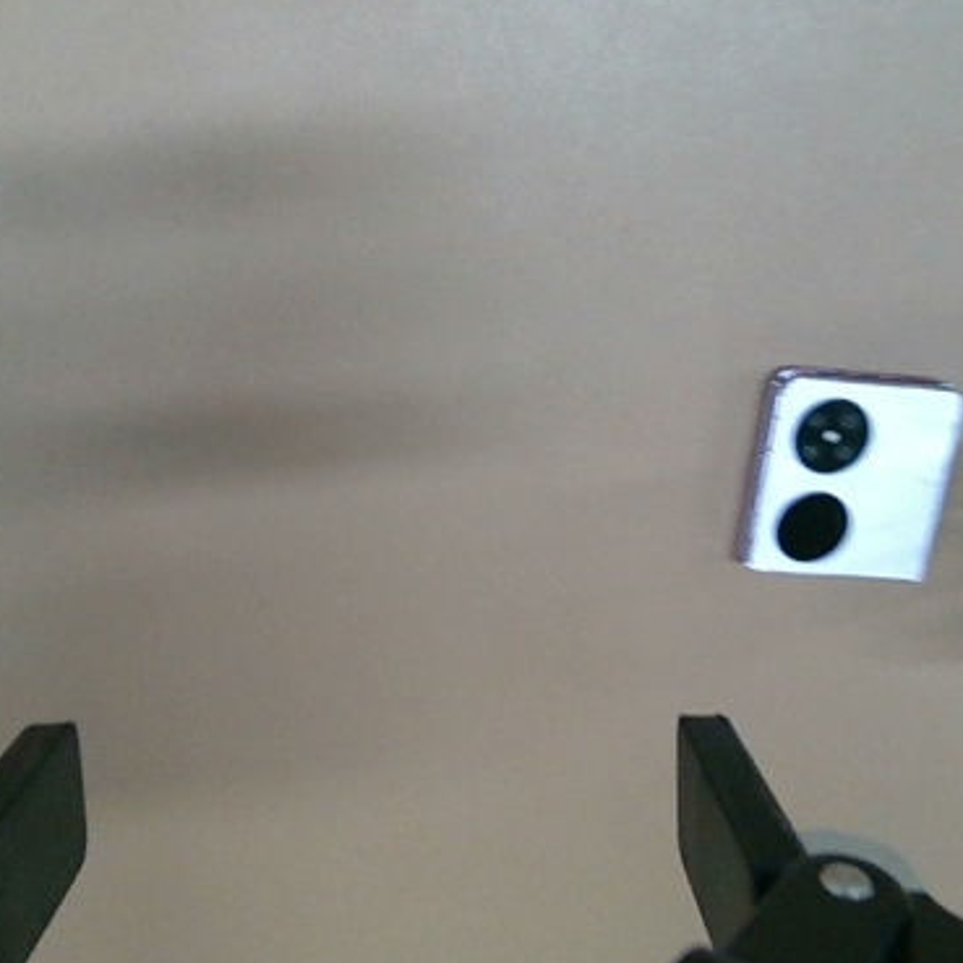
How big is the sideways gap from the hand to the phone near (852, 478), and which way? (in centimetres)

Right: 17.6 centimetres.

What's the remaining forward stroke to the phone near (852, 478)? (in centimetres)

23.9 centimetres.

